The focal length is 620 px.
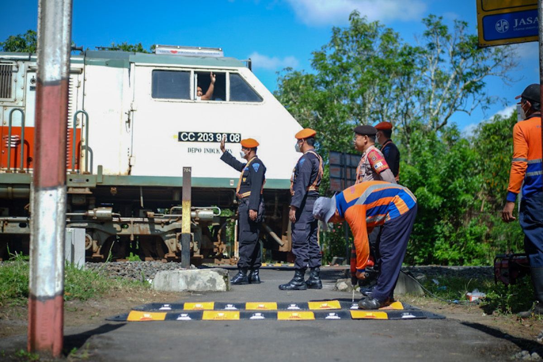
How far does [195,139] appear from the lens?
435 inches

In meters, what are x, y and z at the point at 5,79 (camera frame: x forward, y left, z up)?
(11.08, 4.77, 1.82)

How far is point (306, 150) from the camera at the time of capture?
8.21 m

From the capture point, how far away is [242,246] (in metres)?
8.75

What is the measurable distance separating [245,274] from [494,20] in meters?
4.67

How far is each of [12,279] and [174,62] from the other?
5895mm

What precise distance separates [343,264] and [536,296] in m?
10.7

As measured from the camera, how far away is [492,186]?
64.8ft

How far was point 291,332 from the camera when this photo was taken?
4.84m

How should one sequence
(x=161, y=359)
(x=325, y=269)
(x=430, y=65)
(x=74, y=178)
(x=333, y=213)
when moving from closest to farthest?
(x=161, y=359)
(x=333, y=213)
(x=74, y=178)
(x=325, y=269)
(x=430, y=65)

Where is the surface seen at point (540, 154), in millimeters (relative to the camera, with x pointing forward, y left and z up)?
(5453, -2375, 238)

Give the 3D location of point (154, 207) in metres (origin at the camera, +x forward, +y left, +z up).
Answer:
(12.19, 2.31, -0.52)

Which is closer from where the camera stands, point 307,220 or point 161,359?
point 161,359

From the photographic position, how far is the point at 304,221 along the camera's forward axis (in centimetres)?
786

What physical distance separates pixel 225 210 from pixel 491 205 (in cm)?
978

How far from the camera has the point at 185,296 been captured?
7.30 meters

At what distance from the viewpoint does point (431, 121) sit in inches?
1193

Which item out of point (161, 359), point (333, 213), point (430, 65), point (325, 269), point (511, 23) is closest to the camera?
point (161, 359)

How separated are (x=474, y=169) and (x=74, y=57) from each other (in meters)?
14.0

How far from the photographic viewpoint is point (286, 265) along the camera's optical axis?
13.7m

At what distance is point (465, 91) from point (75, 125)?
24106 millimetres

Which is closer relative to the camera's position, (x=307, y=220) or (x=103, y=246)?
(x=307, y=220)

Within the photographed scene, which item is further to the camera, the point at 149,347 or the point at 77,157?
the point at 77,157
